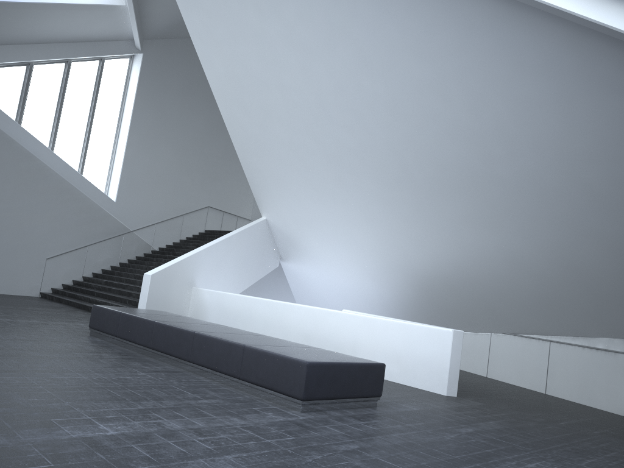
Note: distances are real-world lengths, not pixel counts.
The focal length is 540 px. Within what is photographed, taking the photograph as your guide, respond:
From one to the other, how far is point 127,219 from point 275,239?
235 inches

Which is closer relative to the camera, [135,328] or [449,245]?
[135,328]

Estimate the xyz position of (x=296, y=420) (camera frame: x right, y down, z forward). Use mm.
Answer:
(-163, 1954, 5654)

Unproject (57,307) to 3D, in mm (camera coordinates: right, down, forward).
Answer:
(-6995, 2019, 14859)

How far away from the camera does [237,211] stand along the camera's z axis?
87.4 feet

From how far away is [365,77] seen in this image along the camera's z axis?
10.2m

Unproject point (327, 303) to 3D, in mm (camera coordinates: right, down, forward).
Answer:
(569, 2554, 19781)

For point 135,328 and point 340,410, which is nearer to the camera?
point 340,410

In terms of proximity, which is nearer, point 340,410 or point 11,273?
point 340,410

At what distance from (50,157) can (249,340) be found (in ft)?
44.1

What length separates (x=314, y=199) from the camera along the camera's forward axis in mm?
15039

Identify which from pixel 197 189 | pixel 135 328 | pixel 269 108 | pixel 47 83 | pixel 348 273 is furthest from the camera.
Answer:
pixel 197 189

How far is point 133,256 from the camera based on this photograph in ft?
69.3

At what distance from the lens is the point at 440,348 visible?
9.14 m

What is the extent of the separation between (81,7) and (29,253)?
783cm

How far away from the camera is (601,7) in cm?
617

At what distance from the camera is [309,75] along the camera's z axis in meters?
11.4

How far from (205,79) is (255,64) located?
480 inches

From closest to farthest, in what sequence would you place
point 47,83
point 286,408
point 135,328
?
point 286,408 < point 135,328 < point 47,83

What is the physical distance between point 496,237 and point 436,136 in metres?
2.37

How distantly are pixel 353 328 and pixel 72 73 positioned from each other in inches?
571

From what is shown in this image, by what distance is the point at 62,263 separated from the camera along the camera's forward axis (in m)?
18.4

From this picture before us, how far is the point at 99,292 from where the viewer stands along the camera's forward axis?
16.3 metres
